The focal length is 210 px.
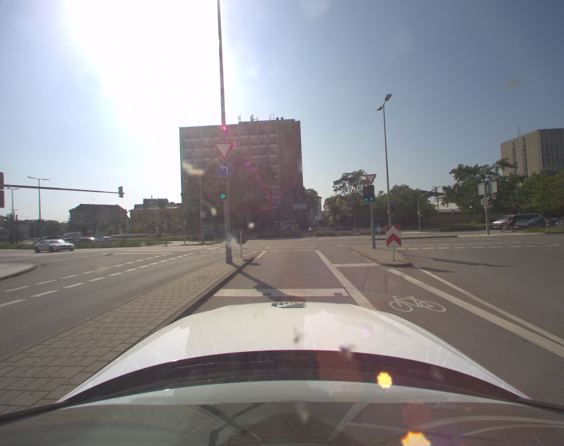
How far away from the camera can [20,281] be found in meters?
7.79

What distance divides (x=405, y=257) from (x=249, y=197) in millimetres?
41367

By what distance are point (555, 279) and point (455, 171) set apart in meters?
44.7

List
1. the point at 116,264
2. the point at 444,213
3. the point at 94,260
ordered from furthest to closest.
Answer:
1. the point at 444,213
2. the point at 94,260
3. the point at 116,264

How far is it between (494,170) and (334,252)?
4614cm

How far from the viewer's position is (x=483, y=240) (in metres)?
13.2

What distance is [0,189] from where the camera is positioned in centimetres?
1415

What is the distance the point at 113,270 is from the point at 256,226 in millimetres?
45786

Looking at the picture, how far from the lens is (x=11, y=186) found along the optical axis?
14335 mm

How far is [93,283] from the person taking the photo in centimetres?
648

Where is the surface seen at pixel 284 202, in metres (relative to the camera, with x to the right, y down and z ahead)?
(-0.35, -6.76, 73.80)

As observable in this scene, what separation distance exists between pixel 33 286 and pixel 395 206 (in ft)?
128

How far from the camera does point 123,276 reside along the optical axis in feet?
23.6

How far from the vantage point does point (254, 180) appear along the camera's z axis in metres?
46.6

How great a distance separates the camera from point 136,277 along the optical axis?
6.90 m

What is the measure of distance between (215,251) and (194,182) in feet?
122

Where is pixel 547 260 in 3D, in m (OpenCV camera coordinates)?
(8.81, 1.28, 7.11)

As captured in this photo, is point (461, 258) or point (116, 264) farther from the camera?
point (116, 264)

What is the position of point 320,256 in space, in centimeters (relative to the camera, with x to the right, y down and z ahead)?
(154, 153, 936)

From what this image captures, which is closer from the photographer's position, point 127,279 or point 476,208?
point 127,279

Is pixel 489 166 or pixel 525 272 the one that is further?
pixel 489 166

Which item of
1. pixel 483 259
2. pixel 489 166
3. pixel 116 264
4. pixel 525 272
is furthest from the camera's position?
pixel 489 166

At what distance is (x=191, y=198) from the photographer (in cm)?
4537
